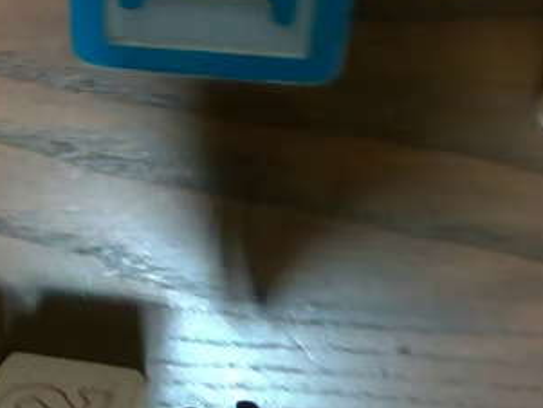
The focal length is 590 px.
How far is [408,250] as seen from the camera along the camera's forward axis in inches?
4.16

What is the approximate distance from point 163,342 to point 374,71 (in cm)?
6.3

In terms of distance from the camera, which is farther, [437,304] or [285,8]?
[437,304]

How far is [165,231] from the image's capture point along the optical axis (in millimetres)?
105

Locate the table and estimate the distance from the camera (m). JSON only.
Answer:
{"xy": [444, 374], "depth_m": 0.114}

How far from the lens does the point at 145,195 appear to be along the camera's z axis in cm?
10.3

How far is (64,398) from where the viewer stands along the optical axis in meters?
0.103

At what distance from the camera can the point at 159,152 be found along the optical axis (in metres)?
0.100

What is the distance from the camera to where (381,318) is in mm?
111

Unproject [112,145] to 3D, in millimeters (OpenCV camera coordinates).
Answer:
(-28, -10, 100)

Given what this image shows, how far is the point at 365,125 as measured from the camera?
0.098 m

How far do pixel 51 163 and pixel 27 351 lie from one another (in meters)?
0.042

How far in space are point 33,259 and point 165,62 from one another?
6.0cm

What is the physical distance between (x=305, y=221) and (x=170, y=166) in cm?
2.5

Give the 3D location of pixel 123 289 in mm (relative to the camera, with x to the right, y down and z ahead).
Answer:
(-28, 16, 109)

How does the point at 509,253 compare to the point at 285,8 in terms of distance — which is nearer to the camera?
the point at 285,8

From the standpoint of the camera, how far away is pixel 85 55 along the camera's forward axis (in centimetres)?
6.5
